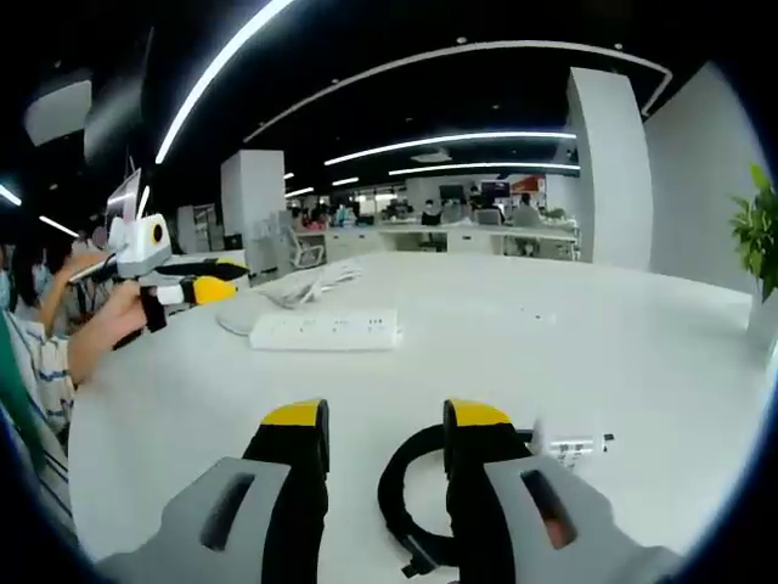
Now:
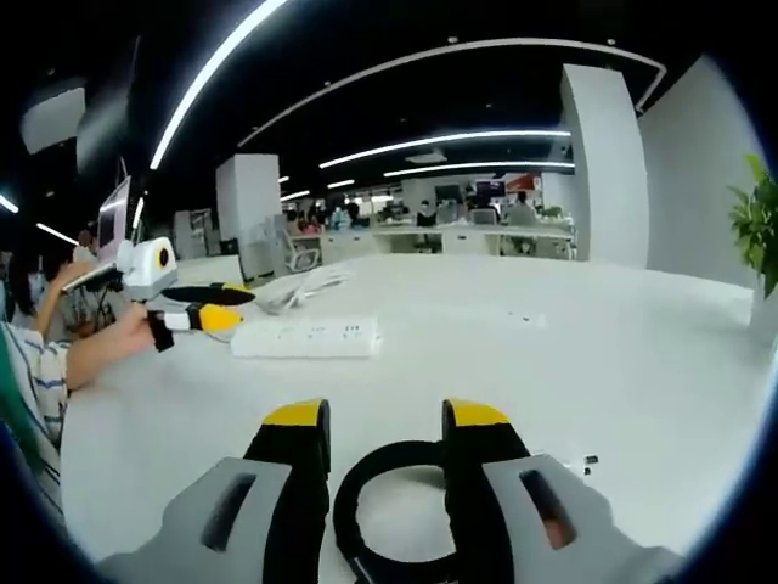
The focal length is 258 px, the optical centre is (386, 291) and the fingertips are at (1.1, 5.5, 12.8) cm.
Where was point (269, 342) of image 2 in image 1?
[290, 335]
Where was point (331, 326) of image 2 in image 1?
[354, 319]
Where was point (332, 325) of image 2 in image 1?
[355, 318]
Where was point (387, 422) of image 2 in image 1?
[412, 412]
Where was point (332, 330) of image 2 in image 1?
[355, 323]
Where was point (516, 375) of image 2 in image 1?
[530, 368]
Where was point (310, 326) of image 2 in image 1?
[332, 319]
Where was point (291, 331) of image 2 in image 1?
[313, 324]
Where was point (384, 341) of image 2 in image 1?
[404, 335]
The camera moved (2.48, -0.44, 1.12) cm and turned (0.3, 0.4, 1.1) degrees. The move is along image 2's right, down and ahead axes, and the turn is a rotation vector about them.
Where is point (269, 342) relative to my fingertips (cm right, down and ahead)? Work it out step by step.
Same point in image 1: (290, 335)
Lens distortion: too large to triangulate
Depth ≈ 30.7 cm
Right of the camera ≈ -15.3 cm
Down from the camera ≈ 6.7 cm
From the fingertips = (right, down, depth) − fingertips = (-15.3, 6.7, 30.7) − (1.1, 5.5, 12.8) = (-16.4, 1.2, 17.9) cm
Between the fingers? no
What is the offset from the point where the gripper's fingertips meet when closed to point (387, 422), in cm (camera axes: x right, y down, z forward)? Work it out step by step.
Same point in image 1: (412, 412)
Lens distortion: too large to triangulate
Depth ≈ 19.5 cm
Right of the camera ≈ 0.1 cm
Down from the camera ≈ 11.0 cm
From the fingertips = (right, down, depth) − fingertips = (0.1, 11.0, 19.5) − (1.1, 5.5, 12.8) = (-1.0, 5.5, 6.7) cm
Between the fingers? no
